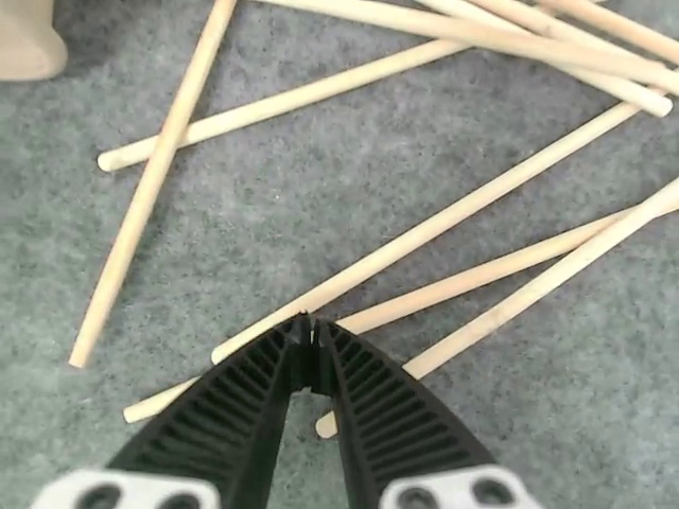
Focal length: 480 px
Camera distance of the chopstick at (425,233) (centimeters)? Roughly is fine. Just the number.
15
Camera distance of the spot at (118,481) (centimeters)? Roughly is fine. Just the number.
7
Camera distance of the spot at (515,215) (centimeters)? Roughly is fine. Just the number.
15
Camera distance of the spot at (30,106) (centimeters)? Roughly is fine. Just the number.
15
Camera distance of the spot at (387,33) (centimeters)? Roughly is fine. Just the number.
16
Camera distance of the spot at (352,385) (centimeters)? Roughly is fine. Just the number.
10
